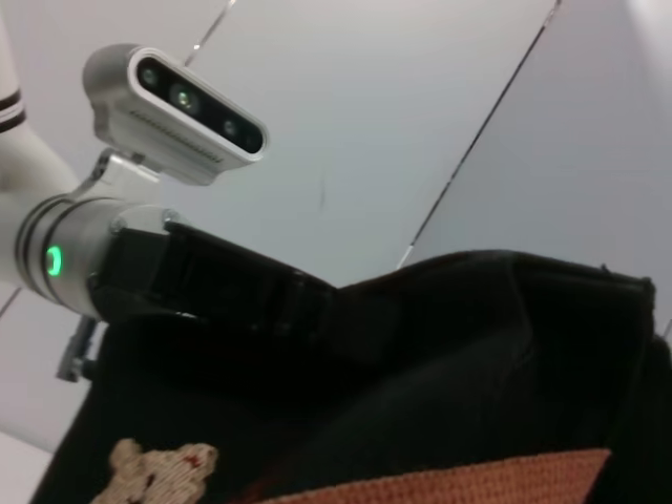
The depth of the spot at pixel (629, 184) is 734 millimetres.
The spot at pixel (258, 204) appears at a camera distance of 785 millimetres.
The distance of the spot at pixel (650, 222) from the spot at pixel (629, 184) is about 65 millimetres.
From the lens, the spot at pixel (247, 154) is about 298 millimetres away.
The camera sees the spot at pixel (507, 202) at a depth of 843 millimetres.
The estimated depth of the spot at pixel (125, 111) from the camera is 270 millimetres.
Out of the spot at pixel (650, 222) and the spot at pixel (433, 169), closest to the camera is the spot at pixel (650, 222).
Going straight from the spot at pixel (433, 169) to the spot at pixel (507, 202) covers 131 millimetres.
